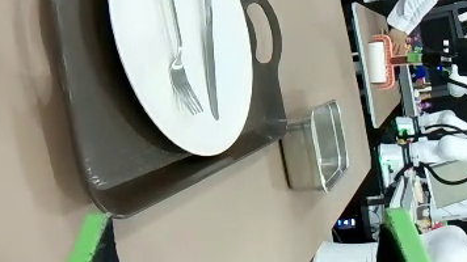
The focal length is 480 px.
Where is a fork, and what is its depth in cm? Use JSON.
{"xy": [180, 76], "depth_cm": 44.4}
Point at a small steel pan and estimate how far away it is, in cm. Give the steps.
Pixel: (315, 149)
Opposite edges: (308, 111), (320, 190)
Span in the image = √((320 - 308)² + (190 - 111)²) = 80 px
Actual span ≈ 11.5 cm
Distance = focal length · actual span / span in the image = 480 · 11.5 / 80 = 69.0 cm
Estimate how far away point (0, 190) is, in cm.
26.2
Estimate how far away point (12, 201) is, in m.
0.270
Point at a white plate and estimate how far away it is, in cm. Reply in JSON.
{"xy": [131, 32], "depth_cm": 38.2}
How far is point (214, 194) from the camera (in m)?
0.496
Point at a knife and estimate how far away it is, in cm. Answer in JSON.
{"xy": [207, 25], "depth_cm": 50.5}
